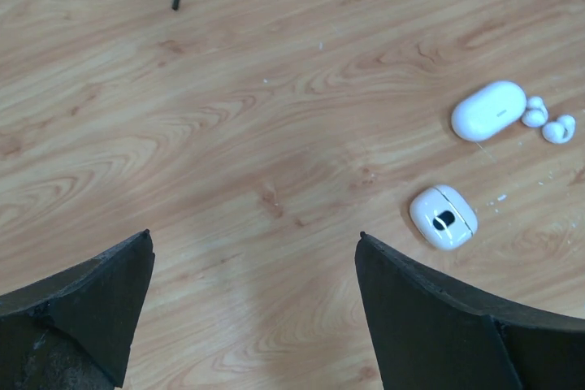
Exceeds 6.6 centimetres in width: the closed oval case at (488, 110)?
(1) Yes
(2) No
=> (2)
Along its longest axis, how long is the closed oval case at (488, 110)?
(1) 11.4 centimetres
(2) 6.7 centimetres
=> (2)
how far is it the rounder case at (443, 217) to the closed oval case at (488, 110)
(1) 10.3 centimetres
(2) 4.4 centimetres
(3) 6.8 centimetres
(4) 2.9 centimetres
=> (1)
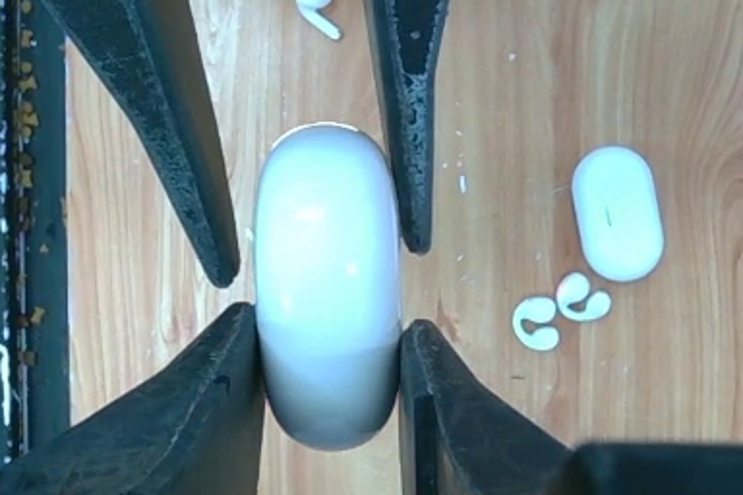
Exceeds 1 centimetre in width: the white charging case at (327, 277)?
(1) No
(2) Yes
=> (2)
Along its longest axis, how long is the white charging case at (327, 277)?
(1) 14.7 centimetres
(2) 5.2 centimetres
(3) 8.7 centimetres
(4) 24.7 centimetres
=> (2)
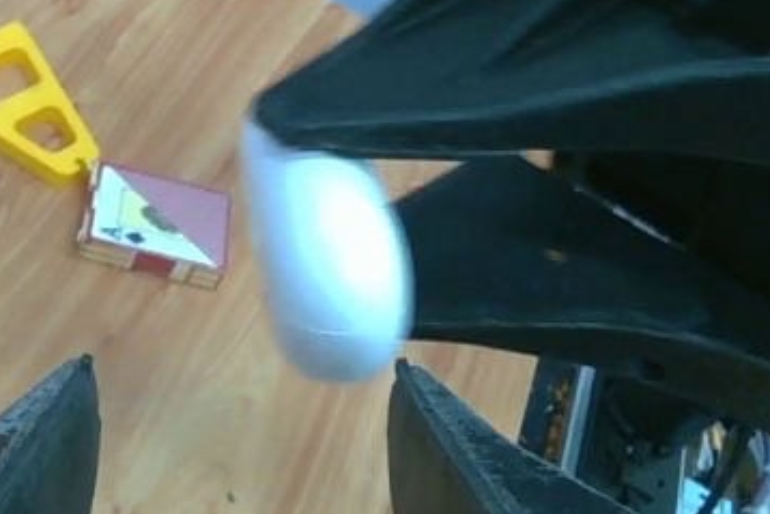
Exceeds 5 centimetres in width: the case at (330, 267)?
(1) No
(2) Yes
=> (1)
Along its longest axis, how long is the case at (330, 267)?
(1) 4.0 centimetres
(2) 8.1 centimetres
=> (1)
